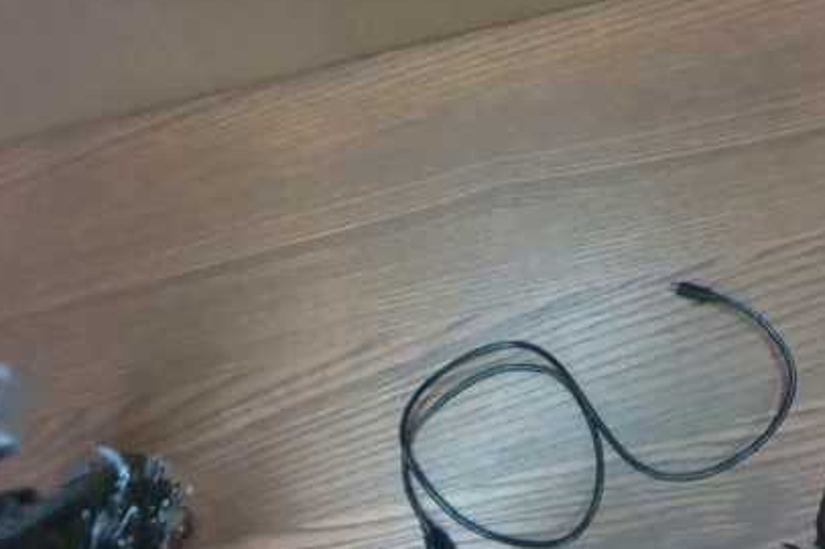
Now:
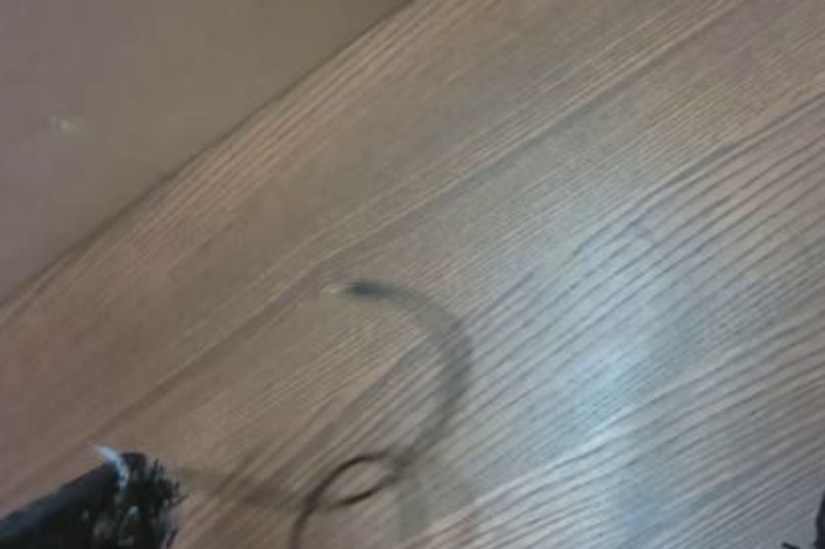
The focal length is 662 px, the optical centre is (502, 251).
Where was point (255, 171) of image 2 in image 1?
[456, 82]
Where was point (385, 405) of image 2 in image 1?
[531, 337]
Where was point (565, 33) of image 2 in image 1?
[794, 68]
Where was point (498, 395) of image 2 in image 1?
[651, 361]
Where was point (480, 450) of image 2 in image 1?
[619, 407]
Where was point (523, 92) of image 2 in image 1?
[742, 103]
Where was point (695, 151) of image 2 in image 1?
out of view
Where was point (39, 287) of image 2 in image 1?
[184, 112]
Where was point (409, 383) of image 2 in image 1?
[562, 323]
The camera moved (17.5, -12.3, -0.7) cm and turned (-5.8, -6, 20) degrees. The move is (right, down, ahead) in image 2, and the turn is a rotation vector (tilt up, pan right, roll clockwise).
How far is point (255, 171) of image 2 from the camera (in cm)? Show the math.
Match in image 1: (456, 82)
Lens distortion: small
Corrected for the turn = (456, 82) rotated by (5.8, 6, -20) degrees = (456, 26)
Shift in x = 456 − 255 = 201 px
Pixels from centre = 456 − 502 = -46 px
Depth = (focal length × move right − pixels from centre × move ahead) / shift = (662 × 17.5 − (-46) × (-0.7)) / 201 = (11585 − 32.2) / 201 = 11552.8 / 201 = 57.5 cm
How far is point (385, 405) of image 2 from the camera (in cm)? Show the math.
Match in image 1: (531, 337)
Lens distortion: small
Corrected for the turn = (531, 337) rotated by (5.8, 6, -20) degrees = (616, 244)
Shift in x = 616 − 385 = 231 px
Pixels from centre = 616 − 502 = 114 px
Depth = (focal length × move right − pixels from centre × move ahead) / shift = (662 × 17.5 − 114 × (-0.7)) / 231 = (11585 − (-79.8)) / 231 = 11664.8 / 231 = 50.5 cm
